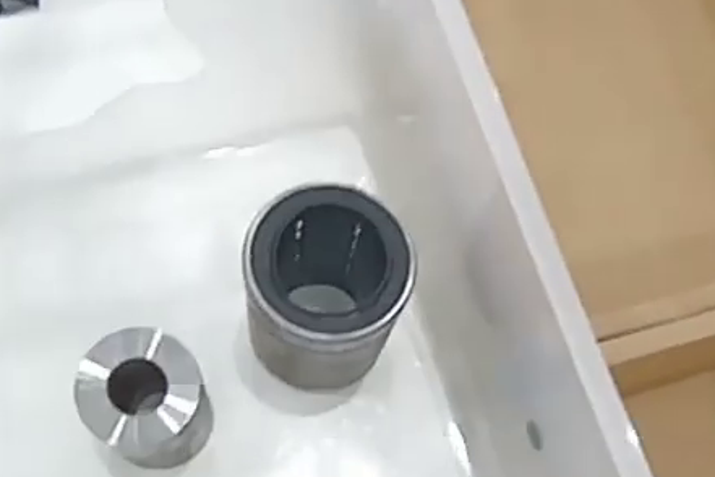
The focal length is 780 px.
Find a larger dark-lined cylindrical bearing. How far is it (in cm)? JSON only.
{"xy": [329, 257], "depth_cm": 25.5}
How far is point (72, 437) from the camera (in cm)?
27.7
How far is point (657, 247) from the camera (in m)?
0.314
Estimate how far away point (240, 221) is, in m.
0.305
